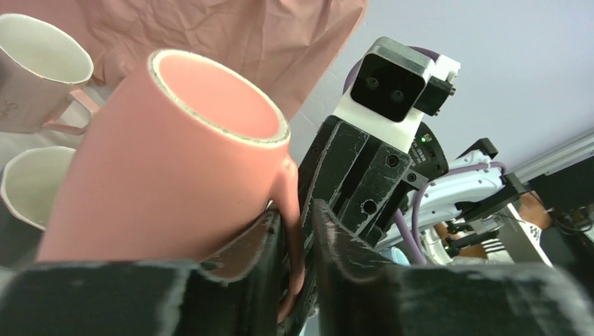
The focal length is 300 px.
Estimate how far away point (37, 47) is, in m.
0.315
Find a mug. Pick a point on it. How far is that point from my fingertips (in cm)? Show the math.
Where the fingertips would meet: pixel (297, 206), depth ≈ 14.9 cm
Mug: pixel (46, 63), depth ≈ 32.5 cm
Forward = object depth − fingertip depth = 32.5 − 14.9 = 17.6 cm
Right of the fingertips ≈ -27.6 cm
Down from the fingertips ≈ -13.4 cm
Distance = √(forward² + right² + down²) = √(17.6² + (-27.6)² + (-13.4)²) = 35.4 cm
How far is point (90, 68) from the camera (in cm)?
33.1
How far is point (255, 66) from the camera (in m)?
0.436
